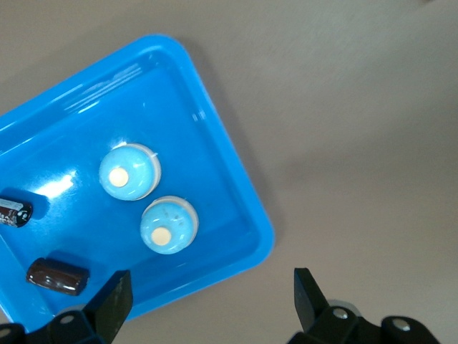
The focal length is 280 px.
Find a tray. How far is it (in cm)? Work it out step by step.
Location: (86, 115)
Endpoints: (49, 89), (156, 307)
Size in the image = sqrt((156 - 49)**2 + (307 - 89)**2) = 243 px
Real size ~ 26.2 cm
Depth = focal length * real size / size in the image = 280 * 26.2 / 243 = 30.2 cm
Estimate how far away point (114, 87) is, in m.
0.301
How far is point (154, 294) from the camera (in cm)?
32.4
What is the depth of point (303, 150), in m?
0.311
